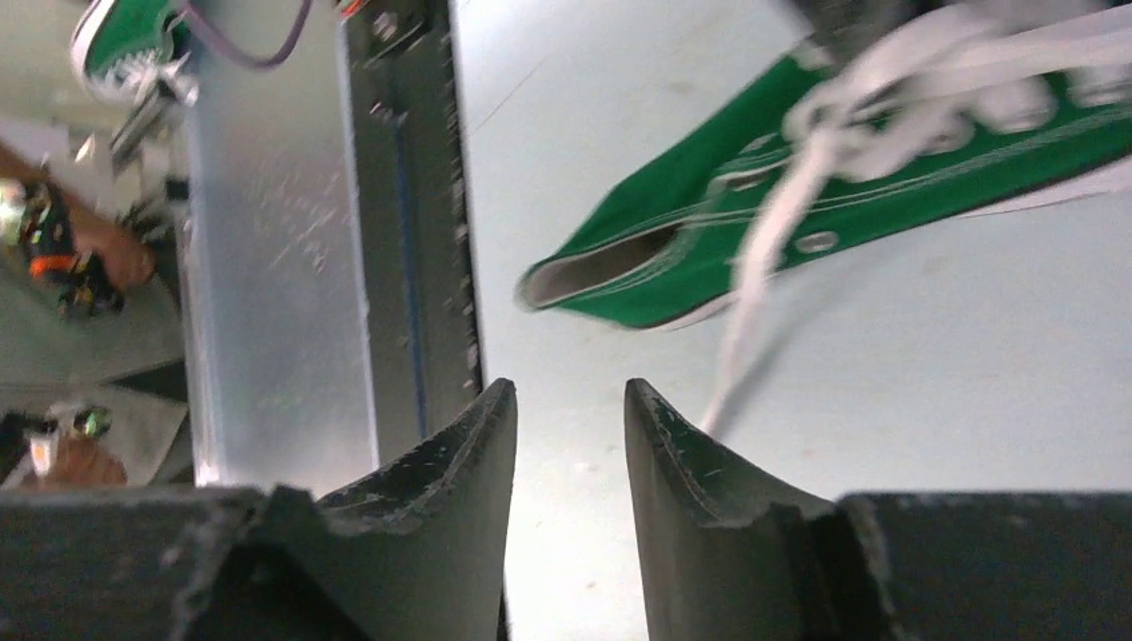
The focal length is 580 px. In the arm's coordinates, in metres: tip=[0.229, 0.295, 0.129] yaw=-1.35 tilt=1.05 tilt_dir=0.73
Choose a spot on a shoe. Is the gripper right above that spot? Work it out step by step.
Shoe: at (921, 152)
Spot straight below the gripper: (760, 357)
Error right in the image ≈ 0.069 m
Error up in the image ≈ 0.062 m
Image right, in the arm's axes = (cos(yaw), sin(yaw)) = (cos(-1.35), sin(-1.35)) = (0.219, -0.976)
Image up, in the arm's axes = (-sin(yaw), cos(yaw)) = (0.976, 0.219)
Move = error right · image right + error up · image up = 0.069 · (0.219, -0.976) + 0.062 · (0.976, 0.219) = (0.076, -0.054) m
Target = tip + move = (0.229, 0.295) + (0.076, -0.054) = (0.305, 0.241) m
Distance to move = √(0.076² + (-0.054)²) = 0.093 m
Lined up (within 0.02 m)? 0.093 ≥ 0.02, so no
